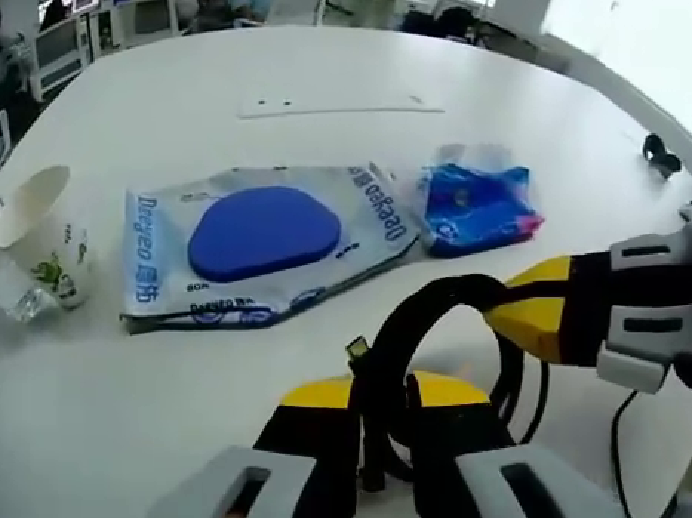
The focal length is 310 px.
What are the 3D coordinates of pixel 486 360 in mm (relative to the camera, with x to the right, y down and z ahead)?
(93, 69, 187)

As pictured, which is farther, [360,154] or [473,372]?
[360,154]

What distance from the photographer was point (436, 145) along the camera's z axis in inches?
13.62

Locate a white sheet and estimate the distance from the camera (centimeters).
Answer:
(341,105), 38.2 centimeters

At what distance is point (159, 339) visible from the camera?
17.0 centimetres

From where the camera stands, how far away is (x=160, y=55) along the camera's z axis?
507mm

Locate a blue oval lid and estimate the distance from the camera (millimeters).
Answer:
[263,234], 214 millimeters

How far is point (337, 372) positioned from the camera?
17.5 cm

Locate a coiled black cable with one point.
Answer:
(455, 296)

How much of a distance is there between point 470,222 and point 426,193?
53 millimetres

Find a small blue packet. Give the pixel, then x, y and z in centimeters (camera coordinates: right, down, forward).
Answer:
[476, 204], at (11.8, -4.9, 26.6)

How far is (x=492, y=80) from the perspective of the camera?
601 millimetres

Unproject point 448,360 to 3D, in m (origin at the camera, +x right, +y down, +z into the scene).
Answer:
(0.064, 0.066, 0.186)

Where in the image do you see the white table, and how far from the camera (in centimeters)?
(166,382), 15.5 centimeters

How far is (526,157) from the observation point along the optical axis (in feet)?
1.223

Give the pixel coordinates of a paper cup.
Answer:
(42, 227)

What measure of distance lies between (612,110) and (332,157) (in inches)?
57.43

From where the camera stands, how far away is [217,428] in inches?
5.70

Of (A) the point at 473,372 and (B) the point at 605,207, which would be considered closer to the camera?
(A) the point at 473,372

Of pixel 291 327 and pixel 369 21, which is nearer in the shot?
pixel 291 327

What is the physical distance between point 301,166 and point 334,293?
0.466 feet

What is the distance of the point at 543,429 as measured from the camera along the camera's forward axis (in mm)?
156

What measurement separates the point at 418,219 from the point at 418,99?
30.3 centimetres
